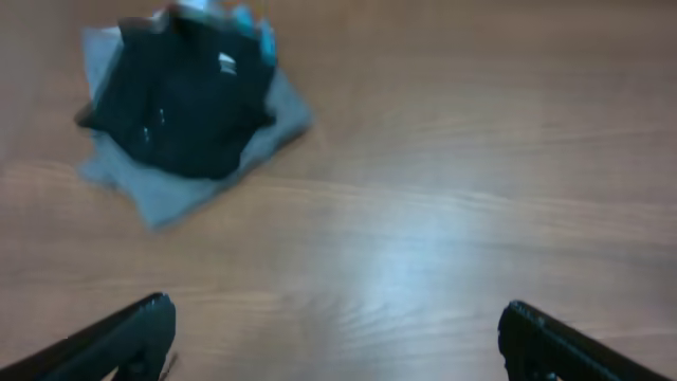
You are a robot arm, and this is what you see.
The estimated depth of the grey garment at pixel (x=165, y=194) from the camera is 45cm.
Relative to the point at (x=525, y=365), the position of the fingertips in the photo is higher.
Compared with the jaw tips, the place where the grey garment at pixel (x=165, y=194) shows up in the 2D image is higher.
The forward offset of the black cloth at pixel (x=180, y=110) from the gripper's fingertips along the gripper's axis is 36cm.
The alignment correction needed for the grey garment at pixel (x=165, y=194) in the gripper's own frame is 23cm left and 13cm down.
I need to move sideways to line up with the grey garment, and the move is 23cm left.
